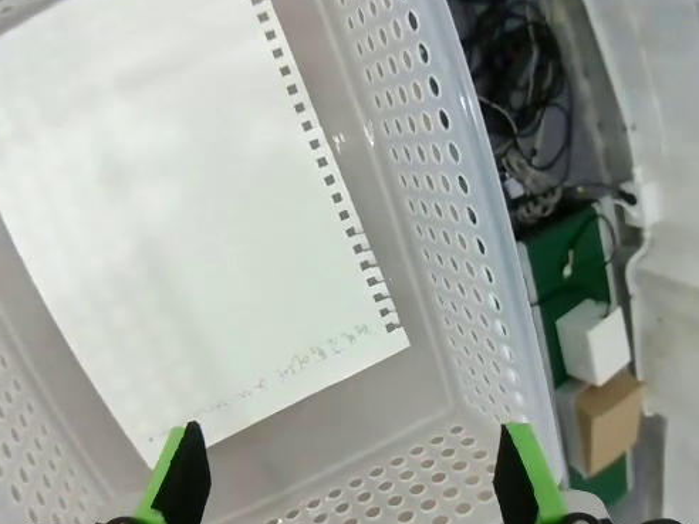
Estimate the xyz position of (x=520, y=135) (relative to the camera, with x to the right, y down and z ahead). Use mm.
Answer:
(423, -318, 1212)

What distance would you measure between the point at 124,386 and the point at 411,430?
0.487 ft

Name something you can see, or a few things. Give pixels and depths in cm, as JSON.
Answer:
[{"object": "white basket", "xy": [438, 151], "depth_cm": 18.7}, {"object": "paper", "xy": [166, 209], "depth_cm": 20.4}]

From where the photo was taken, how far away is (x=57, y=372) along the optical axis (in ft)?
0.659

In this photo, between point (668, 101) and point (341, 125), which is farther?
point (668, 101)

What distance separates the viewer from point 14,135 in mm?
177

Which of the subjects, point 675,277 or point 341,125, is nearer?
point 341,125

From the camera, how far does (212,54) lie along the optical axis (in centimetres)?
19.7

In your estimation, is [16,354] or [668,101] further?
[668,101]

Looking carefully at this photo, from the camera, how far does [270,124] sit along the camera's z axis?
21.2cm

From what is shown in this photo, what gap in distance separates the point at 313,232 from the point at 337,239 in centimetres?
1.2

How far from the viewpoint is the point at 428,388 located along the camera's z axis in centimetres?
26.3

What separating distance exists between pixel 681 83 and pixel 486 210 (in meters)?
1.213

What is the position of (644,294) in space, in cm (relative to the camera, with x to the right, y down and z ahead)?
(84.5, 8.5, 131.5)

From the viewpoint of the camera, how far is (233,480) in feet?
0.777

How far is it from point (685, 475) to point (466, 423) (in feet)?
5.642

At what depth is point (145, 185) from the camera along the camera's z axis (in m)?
0.200

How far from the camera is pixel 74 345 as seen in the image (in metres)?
0.202
